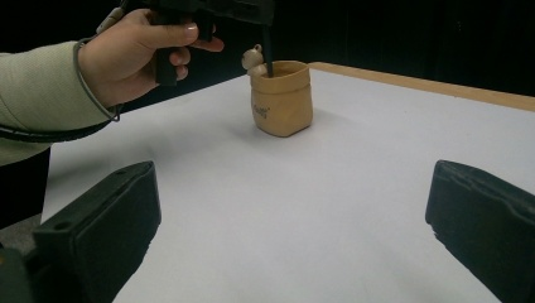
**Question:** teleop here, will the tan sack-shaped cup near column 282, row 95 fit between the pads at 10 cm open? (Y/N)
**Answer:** Y

